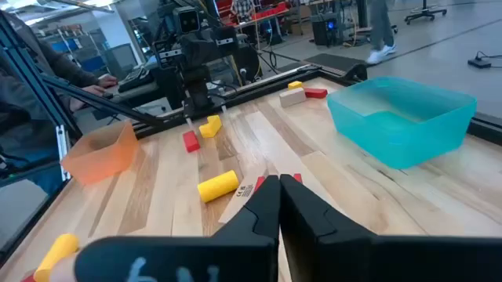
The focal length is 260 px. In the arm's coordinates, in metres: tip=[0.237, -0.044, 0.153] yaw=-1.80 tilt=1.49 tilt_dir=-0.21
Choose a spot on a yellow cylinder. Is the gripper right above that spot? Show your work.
Yellow cylinder: pixel (213, 188)
Spot straight below the gripper: below the image
Gap right in the image ≈ -0.113 m
Gap up in the image ≈ 0.228 m
Image right, in the arm's axes = (cos(yaw), sin(yaw)) = (cos(-1.80), sin(-1.80)) = (-0.227, -0.974)
Image up, in the arm's axes = (-sin(yaw), cos(yaw)) = (0.974, -0.227)
Move = gap right × image right + gap up × image up = -0.113 × (-0.227, -0.974) + 0.228 × (0.974, -0.227) = (0.248, 0.058) m
Target = tip + move = (0.237, -0.044) + (0.248, 0.058) = (0.485, 0.014) m
Distance to move = √(0.248² + 0.058²) = 0.255 m
Lined up (within 0.02 m)? 0.255 ≥ 0.02, so no
